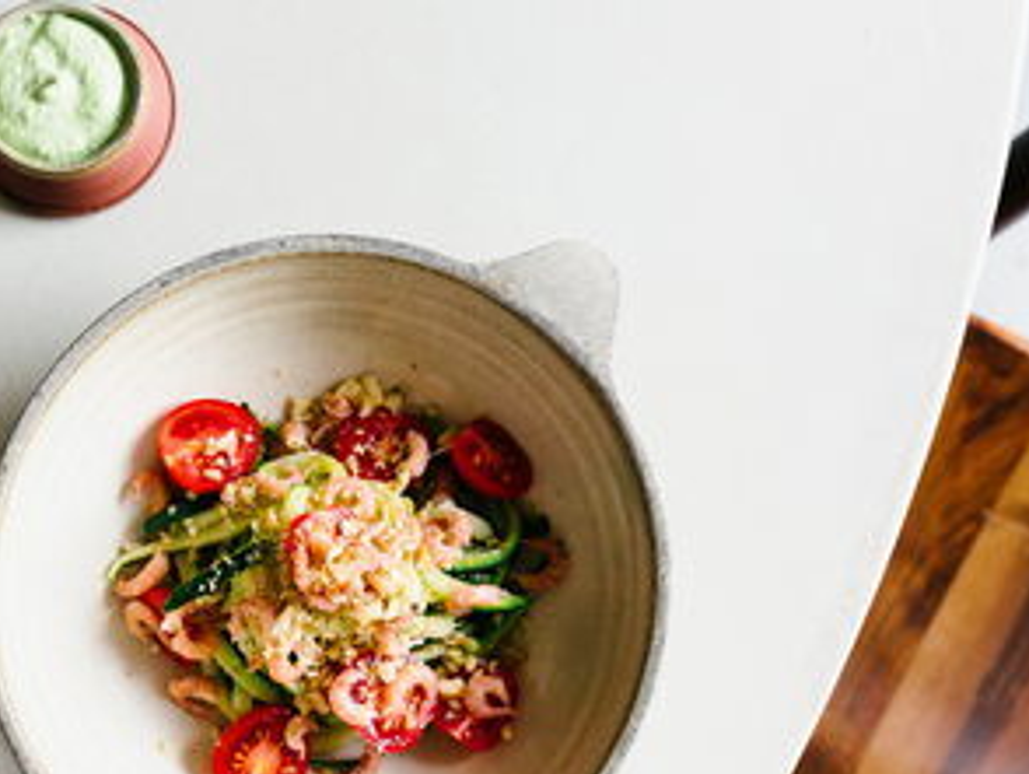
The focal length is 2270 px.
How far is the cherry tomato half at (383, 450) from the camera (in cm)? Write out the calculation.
Endpoints: (334, 446), (431, 446)
Physical size: about 3.0 cm
Size in pixels = 431 - 334 = 97 px
Distance = focal length * physical size / size in pixels = 2270 * 3.0 / 97 = 70.2 cm
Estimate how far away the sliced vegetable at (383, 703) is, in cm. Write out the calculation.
Endpoints: (326, 699), (440, 699)
Physical size: about 3.4 cm
Size in pixels = 440 - 326 = 114 px
Distance = focal length * physical size / size in pixels = 2270 * 3.4 / 114 = 67.7 cm
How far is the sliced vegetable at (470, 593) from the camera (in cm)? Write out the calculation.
Endpoints: (415, 568), (526, 600)
Physical size: about 3.4 cm
Size in pixels = sqrt((526 - 415)^2 + (600 - 568)^2) = 116 px
Distance = focal length * physical size / size in pixels = 2270 * 3.4 / 116 = 66.5 cm
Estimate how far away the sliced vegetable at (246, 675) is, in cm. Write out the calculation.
Endpoints: (219, 642), (286, 699)
Physical size: about 2.7 cm
Size in pixels = sqrt((286 - 219)^2 + (699 - 642)^2) = 88 px
Distance = focal length * physical size / size in pixels = 2270 * 2.7 / 88 = 69.6 cm
